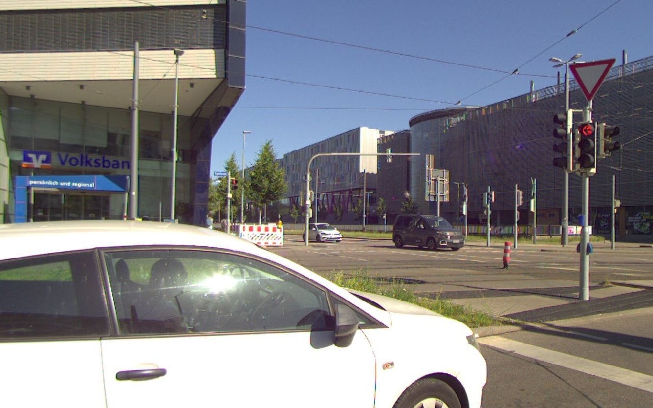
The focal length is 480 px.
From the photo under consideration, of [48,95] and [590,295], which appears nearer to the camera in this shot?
[590,295]

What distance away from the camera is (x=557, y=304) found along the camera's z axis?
7.85 m

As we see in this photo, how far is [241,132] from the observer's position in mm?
41116

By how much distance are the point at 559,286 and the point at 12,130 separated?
31.9m

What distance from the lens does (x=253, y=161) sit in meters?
36.1

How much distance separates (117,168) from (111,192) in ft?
12.8

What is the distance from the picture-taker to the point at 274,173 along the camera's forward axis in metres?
36.5

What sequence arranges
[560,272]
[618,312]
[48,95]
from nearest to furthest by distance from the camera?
[618,312] → [560,272] → [48,95]

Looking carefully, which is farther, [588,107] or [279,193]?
[279,193]

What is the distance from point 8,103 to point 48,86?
3.77m

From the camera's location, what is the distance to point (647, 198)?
6103 cm

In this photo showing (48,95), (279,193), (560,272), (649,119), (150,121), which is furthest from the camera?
(649,119)

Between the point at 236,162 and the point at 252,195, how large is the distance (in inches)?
419

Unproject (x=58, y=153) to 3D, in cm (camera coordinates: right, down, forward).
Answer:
(-1665, -301, 3107)

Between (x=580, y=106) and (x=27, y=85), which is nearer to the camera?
(x=580, y=106)

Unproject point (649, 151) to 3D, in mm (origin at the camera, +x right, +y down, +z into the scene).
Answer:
(42279, -6569, 61009)

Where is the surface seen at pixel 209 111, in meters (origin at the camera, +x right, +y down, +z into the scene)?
(-6.65, -5.09, 28.06)

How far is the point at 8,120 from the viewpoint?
99.2ft

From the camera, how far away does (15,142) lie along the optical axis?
33004 mm

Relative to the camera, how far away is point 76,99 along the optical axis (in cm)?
3156

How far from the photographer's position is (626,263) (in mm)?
15562

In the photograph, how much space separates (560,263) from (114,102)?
28.3 m

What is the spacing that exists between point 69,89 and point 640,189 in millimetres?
65602
